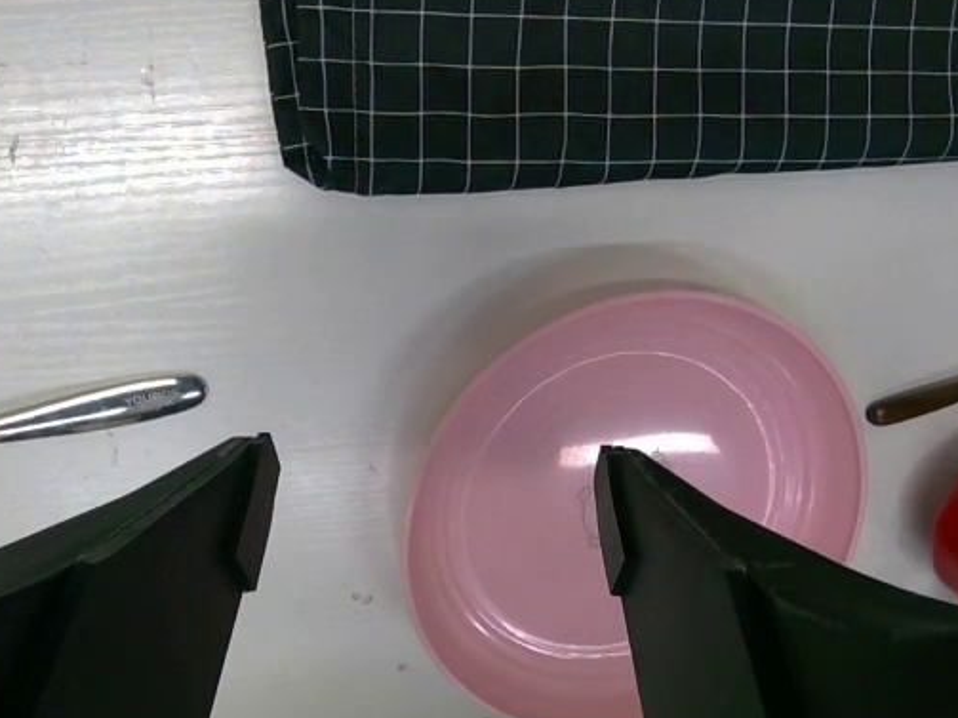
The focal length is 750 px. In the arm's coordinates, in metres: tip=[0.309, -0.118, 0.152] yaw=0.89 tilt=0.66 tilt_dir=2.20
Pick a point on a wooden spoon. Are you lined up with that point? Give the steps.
Wooden spoon: at (945, 393)
Spot straight below the gripper: (372, 328)
Gap right in the image ≈ 0.259 m
Gap up in the image ≈ -0.037 m
Image right, in the arm's axes = (cos(yaw), sin(yaw)) = (cos(0.89), sin(0.89)) = (0.629, 0.777)
Image up, in the arm's axes = (-sin(yaw), cos(yaw)) = (-0.777, 0.629)
Move = gap right × image right + gap up × image up = 0.259 × (0.629, 0.777) + (-0.037) × (-0.777, 0.629) = (0.192, 0.178) m
Target = tip + move = (0.309, -0.118) + (0.192, 0.178) = (0.501, 0.060) m
Distance to move = √(0.192² + 0.178²) = 0.262 m
Lined up (within 0.02 m)? 0.262 ≥ 0.02, so no
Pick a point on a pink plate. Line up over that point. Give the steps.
Pink plate: at (686, 378)
Spot straight below the gripper: (372, 328)
Gap right in the image ≈ 0.131 m
Gap up in the image ≈ -0.025 m
Image right, in the arm's axes = (cos(yaw), sin(yaw)) = (cos(0.89), sin(0.89)) = (0.629, 0.777)
Image up, in the arm's axes = (-sin(yaw), cos(yaw)) = (-0.777, 0.629)
Move = gap right × image right + gap up × image up = 0.131 × (0.629, 0.777) + (-0.025) × (-0.777, 0.629) = (0.102, 0.086) m
Target = tip + move = (0.309, -0.118) + (0.102, 0.086) = (0.411, -0.032) m
Distance to move = √(0.102² + 0.086²) = 0.133 m
Lined up already (within 0.02 m)? 0.133 ≥ 0.02, so no
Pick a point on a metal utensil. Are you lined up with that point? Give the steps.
Metal utensil: at (141, 398)
Spot straight below the gripper: (372, 328)
Gap right in the image ≈ -0.085 m
Gap up in the image ≈ -0.025 m
Image right, in the arm's axes = (cos(yaw), sin(yaw)) = (cos(0.89), sin(0.89)) = (0.629, 0.777)
Image up, in the arm's axes = (-sin(yaw), cos(yaw)) = (-0.777, 0.629)
Move = gap right × image right + gap up × image up = -0.085 × (0.629, 0.777) + (-0.025) × (-0.777, 0.629) = (-0.034, -0.082) m
Target = tip + move = (0.309, -0.118) + (-0.034, -0.082) = (0.275, -0.200) m
Distance to move = √((-0.034)² + (-0.082)²) = 0.089 m
Lined up (within 0.02 m)? 0.089 ≥ 0.02, so no
